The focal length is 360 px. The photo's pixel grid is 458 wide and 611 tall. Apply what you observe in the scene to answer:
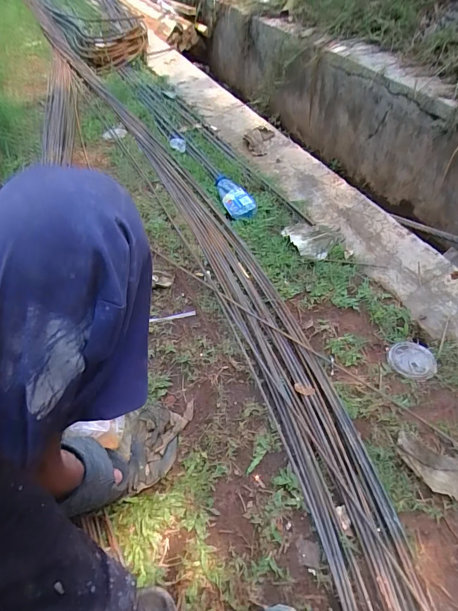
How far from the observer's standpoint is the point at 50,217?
0.849 ft

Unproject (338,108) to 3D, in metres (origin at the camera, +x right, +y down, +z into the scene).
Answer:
(0.639, -1.152, 2.127)

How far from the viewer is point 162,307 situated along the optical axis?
0.88 meters

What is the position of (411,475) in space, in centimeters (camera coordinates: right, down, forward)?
(30.4, 28.4, 60.7)

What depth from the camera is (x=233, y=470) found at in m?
0.64

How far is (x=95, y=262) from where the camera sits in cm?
26.9

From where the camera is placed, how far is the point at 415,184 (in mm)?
1577

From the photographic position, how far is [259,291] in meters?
0.87

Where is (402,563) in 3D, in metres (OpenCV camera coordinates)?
(0.246, 0.366, 0.517)

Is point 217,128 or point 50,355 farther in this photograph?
point 217,128

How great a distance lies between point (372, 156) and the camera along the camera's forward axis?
1749 millimetres

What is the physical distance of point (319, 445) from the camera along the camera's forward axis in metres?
0.64

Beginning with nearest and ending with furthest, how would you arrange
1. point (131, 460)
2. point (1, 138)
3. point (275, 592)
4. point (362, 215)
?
point (275, 592)
point (131, 460)
point (362, 215)
point (1, 138)

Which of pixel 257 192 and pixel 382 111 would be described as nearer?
pixel 257 192

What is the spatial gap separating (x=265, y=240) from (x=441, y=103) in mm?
986

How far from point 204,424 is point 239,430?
0.07 metres

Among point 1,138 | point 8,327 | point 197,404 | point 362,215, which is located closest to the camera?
point 8,327

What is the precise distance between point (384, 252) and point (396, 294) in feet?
0.45

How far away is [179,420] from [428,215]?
1461mm

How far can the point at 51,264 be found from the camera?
0.851 ft

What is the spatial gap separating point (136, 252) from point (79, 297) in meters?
0.06

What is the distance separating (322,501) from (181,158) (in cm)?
119.4

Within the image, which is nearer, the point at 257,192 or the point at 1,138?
the point at 257,192
